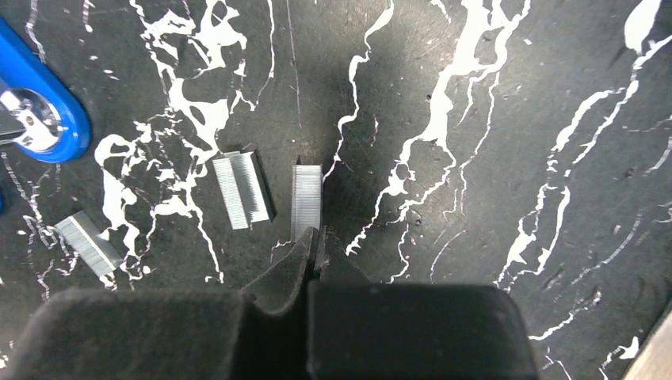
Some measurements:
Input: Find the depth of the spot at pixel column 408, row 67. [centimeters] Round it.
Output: 14
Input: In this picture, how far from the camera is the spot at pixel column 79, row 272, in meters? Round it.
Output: 0.19
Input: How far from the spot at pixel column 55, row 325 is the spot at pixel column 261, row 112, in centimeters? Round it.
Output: 13
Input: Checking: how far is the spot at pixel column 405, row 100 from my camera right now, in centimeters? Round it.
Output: 14
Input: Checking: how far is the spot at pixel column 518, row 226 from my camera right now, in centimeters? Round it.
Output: 16
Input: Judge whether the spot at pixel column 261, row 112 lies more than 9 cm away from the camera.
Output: yes
